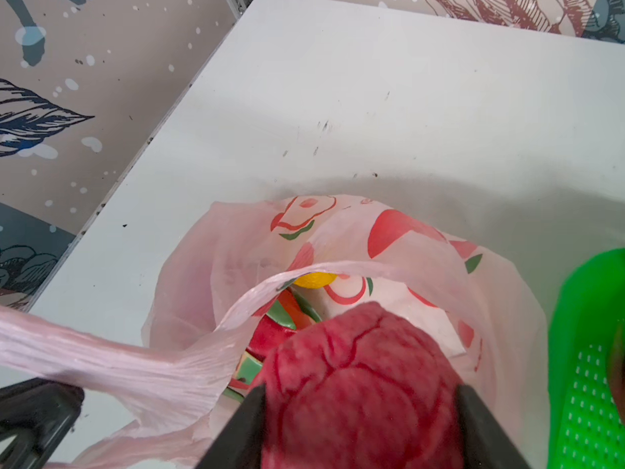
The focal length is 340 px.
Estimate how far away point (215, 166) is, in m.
0.440
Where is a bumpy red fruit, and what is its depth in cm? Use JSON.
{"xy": [362, 433], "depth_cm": 7.8}
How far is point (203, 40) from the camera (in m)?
0.588
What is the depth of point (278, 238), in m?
0.265
